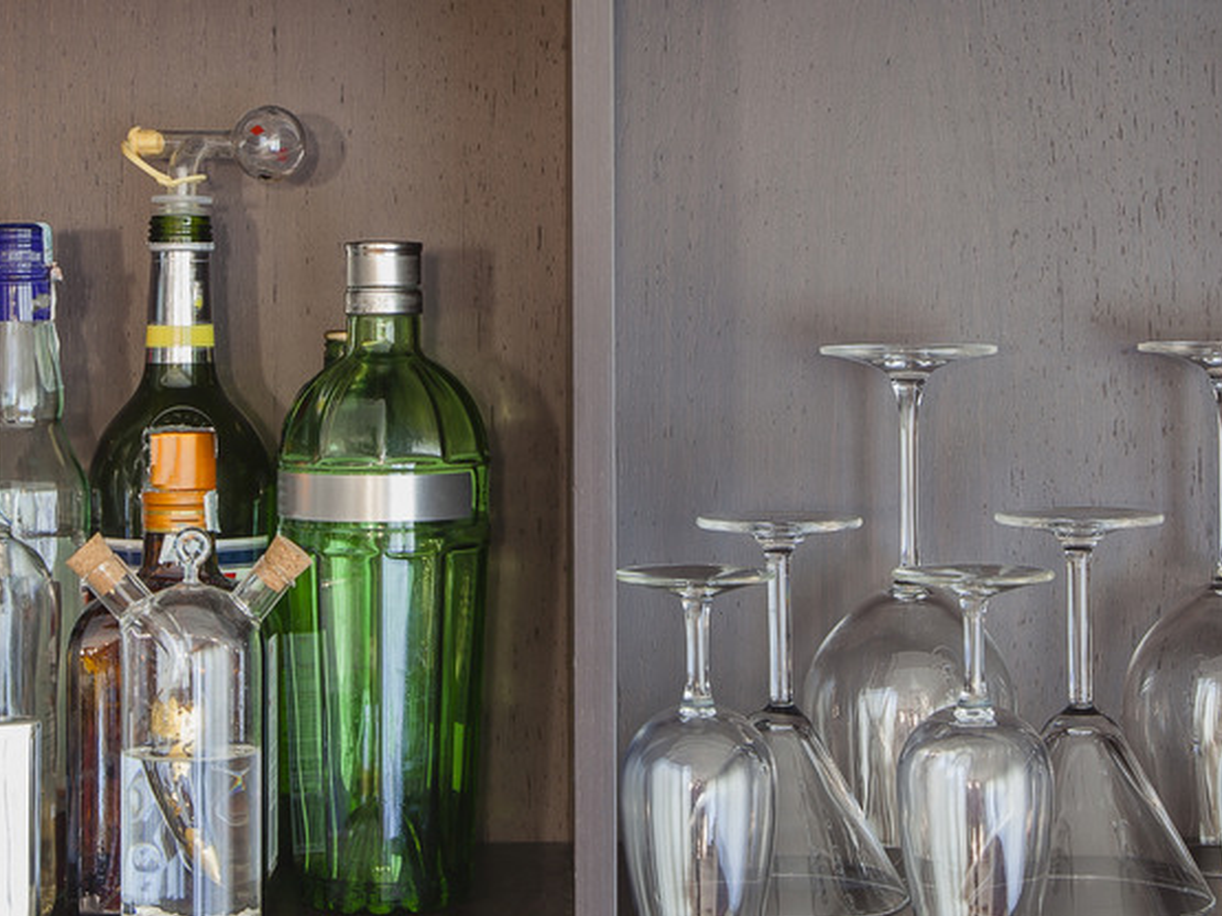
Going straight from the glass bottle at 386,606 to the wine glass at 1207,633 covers 0.37m.
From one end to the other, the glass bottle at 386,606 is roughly 0.29m.
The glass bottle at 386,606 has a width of 0.08m.
